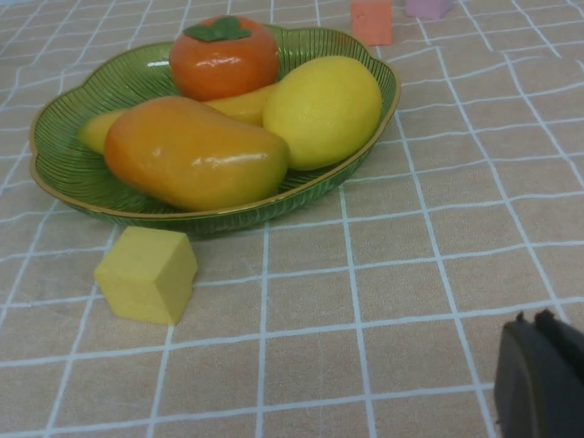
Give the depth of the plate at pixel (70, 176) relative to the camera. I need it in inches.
14.5 in
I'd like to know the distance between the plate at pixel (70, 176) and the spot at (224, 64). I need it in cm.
12.7 cm
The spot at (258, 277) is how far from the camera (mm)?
307 mm
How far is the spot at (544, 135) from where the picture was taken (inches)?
14.6 in
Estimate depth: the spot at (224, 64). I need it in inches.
15.2 in
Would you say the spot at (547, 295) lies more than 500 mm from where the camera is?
No
